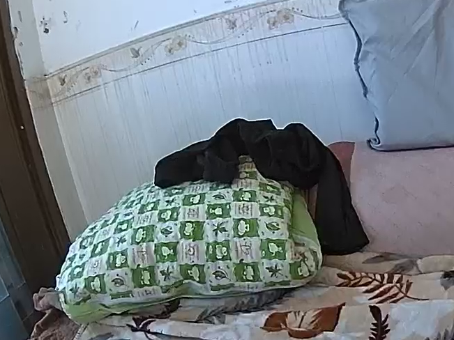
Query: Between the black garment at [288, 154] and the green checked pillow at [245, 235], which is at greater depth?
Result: The black garment is the farther one.
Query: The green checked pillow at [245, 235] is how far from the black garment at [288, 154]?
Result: 21.7 centimetres
